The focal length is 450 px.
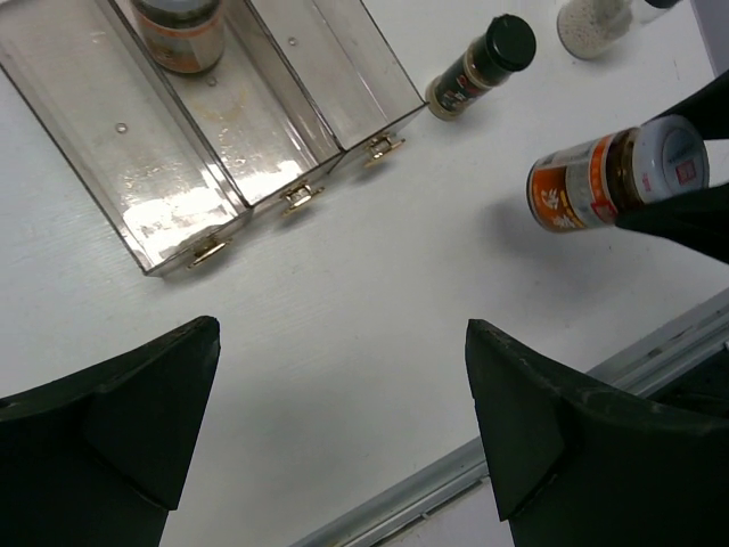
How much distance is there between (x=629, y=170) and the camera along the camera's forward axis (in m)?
0.262

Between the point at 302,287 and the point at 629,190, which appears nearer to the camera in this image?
the point at 629,190

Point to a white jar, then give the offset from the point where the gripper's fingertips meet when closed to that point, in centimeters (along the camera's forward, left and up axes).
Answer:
(591, 27), offset (28.1, -23.5, 26.0)

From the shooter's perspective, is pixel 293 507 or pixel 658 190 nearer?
pixel 658 190

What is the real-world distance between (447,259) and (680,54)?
1.258ft

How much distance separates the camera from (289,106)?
0.376 meters

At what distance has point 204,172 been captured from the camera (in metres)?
0.356

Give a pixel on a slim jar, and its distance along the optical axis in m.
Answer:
(484, 63), 0.327 m

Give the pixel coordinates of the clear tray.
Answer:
[138, 171]

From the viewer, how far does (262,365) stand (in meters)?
0.364

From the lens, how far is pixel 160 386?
0.106 meters

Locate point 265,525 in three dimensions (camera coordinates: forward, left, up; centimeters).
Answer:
(36.1, 7.3, -20.2)

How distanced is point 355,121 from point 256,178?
0.102 m

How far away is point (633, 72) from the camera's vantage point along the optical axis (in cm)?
48.5

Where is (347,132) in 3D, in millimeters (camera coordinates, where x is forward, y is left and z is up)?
(390, 7, 127)

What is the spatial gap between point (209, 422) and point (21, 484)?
307 mm

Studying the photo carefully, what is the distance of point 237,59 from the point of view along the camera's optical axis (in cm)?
36.5

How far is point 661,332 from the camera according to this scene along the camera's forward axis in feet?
1.595

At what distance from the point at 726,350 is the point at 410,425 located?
0.398 metres

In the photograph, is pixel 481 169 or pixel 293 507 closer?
pixel 293 507
